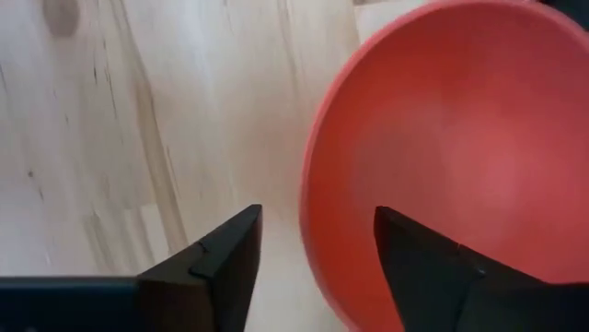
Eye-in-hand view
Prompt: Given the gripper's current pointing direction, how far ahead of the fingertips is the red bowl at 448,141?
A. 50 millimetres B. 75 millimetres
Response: A.

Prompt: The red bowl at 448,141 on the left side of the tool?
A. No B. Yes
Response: A.

